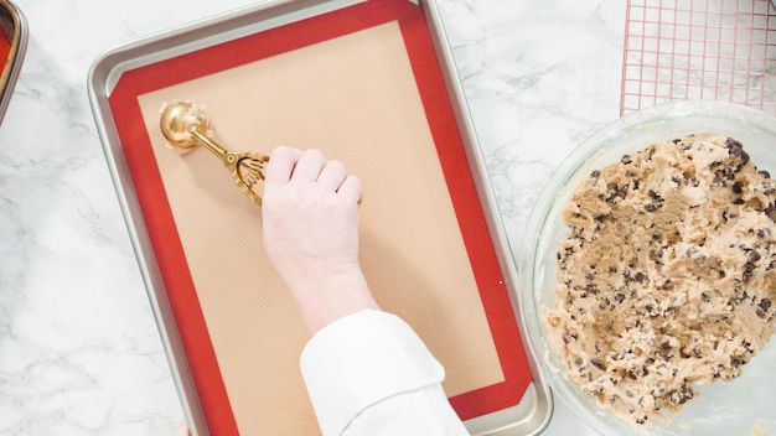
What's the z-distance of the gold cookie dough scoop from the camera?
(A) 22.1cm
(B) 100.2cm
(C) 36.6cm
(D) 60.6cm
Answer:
(B)
